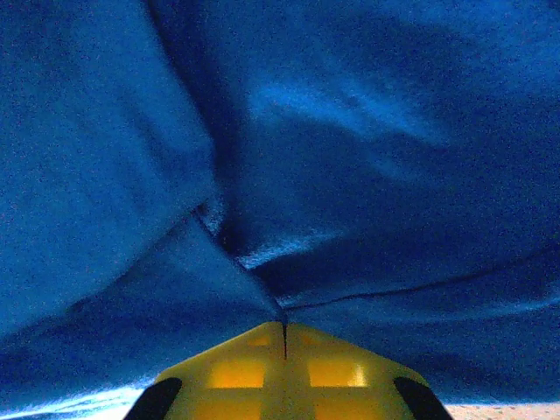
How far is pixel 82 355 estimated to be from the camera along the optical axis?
13.3 centimetres

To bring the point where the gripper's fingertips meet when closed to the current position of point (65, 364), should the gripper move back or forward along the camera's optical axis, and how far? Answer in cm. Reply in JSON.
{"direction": "forward", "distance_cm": 4.2}

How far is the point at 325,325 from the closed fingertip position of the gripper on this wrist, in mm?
18

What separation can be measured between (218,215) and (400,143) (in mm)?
51

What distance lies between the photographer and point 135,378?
12.2 cm

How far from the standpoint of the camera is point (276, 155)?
8.4cm

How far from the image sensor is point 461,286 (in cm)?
8.6

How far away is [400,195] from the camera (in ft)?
0.270

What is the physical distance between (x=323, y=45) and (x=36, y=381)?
163 mm

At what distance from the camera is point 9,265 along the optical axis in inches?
4.77

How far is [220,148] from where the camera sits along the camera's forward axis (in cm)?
8.7

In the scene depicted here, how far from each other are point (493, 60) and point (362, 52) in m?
0.025

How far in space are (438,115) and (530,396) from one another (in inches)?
3.03

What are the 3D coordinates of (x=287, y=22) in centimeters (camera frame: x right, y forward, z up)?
(0.1, 7.0, 3.9)

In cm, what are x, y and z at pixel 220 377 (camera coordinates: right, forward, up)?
(-1.3, 7.1, -3.4)

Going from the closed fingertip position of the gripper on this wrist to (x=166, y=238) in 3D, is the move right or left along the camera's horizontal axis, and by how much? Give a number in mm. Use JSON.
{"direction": "left", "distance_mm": 36}

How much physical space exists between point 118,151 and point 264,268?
5.1cm

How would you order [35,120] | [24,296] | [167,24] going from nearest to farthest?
[167,24], [35,120], [24,296]

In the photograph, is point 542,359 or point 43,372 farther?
point 43,372

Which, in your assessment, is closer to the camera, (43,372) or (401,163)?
(401,163)

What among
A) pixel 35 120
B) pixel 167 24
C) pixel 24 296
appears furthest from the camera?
pixel 24 296

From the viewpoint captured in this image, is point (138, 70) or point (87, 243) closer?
point (138, 70)

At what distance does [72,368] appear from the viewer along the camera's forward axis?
0.134 metres

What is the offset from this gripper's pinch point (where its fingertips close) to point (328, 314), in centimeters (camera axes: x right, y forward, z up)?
(1.3, 1.1, 0.4)

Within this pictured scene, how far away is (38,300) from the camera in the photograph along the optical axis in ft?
0.406

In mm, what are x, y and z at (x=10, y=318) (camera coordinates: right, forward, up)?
(-103, 129, -40)

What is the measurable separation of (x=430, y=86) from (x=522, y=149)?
0.93 inches
